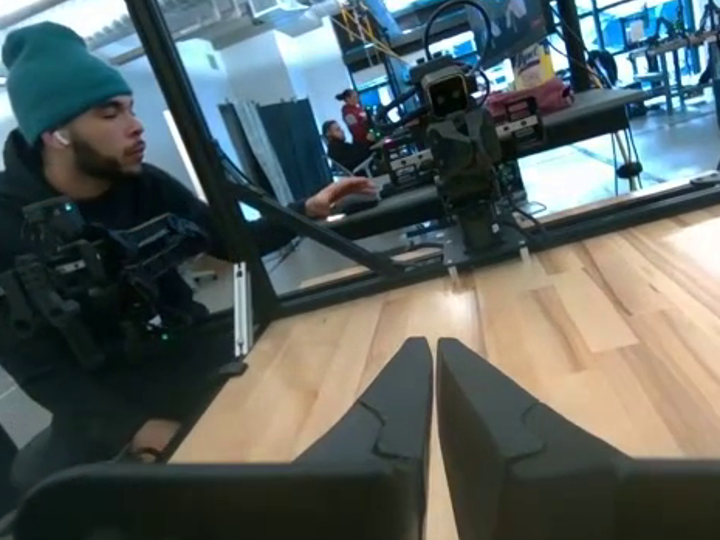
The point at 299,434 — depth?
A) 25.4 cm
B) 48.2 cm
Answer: B) 48.2 cm
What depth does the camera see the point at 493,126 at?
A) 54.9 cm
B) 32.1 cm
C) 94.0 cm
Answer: A) 54.9 cm
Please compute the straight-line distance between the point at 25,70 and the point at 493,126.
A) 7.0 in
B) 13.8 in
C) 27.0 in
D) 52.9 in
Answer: C) 27.0 in
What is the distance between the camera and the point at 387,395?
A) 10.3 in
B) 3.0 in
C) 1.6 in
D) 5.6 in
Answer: B) 3.0 in
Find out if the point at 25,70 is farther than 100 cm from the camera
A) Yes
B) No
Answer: B) No
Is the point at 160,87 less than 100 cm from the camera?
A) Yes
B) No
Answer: A) Yes
